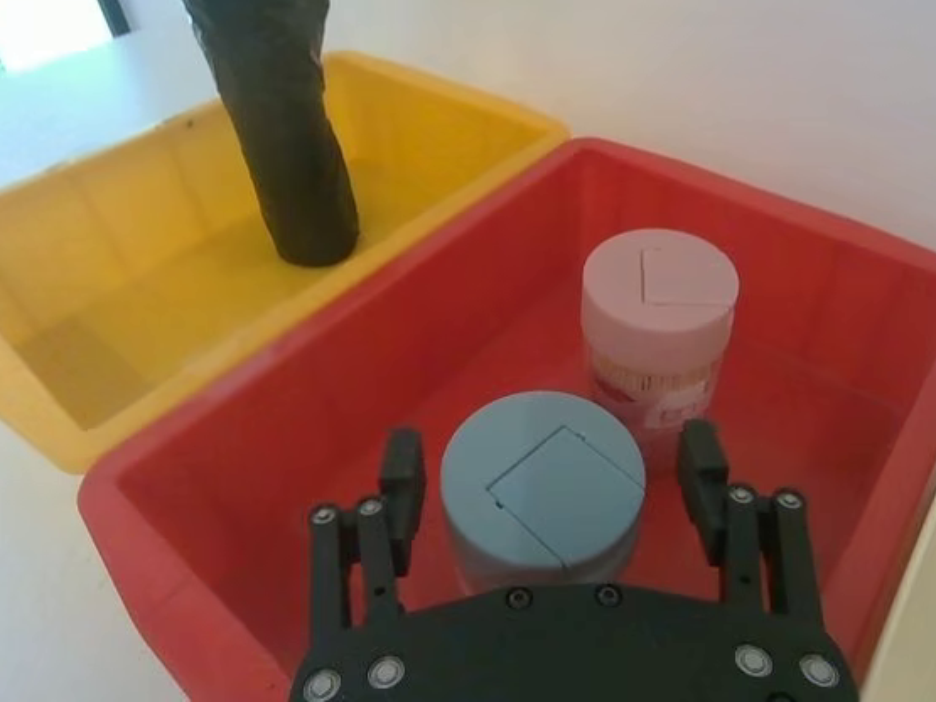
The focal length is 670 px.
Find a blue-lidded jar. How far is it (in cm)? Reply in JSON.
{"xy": [540, 485], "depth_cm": 14.7}
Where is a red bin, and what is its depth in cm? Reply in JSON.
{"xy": [855, 380], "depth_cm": 27.1}
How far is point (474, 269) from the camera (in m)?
0.28
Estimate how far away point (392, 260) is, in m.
0.25
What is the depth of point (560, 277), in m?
0.33
